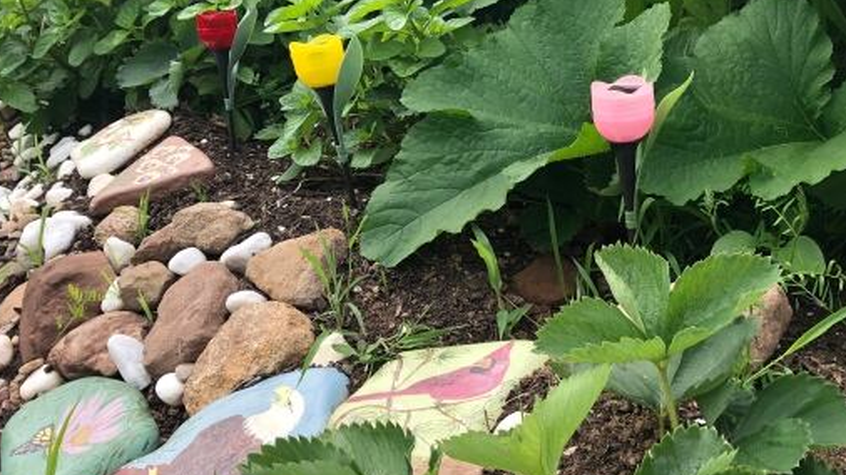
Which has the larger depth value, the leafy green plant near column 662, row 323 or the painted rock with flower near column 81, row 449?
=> the painted rock with flower
